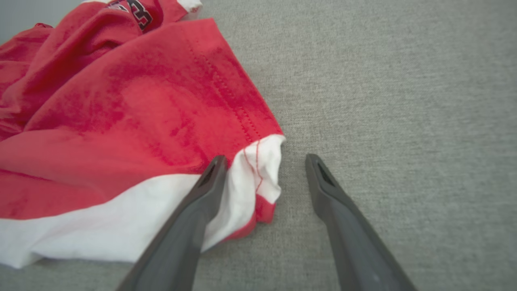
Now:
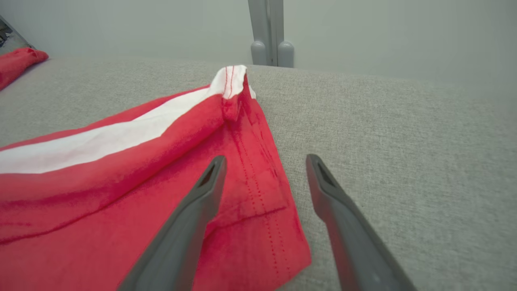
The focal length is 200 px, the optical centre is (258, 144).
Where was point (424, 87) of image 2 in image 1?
out of view
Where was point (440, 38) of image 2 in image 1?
out of view
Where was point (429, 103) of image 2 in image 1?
out of view
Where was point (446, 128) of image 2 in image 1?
out of view
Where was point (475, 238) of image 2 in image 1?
out of view
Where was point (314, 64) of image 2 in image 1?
out of view
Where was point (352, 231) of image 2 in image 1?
on the gripper
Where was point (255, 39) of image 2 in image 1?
out of view
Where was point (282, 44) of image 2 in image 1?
out of view
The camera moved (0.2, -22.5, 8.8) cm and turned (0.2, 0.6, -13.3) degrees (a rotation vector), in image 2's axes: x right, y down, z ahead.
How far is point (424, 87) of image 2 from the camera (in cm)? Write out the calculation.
Same point in image 1: out of view, so can't triangulate
Depth ≈ 20.6 cm
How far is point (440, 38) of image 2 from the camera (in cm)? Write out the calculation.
Same point in image 1: out of view, so can't triangulate
Depth ≈ 37.2 cm
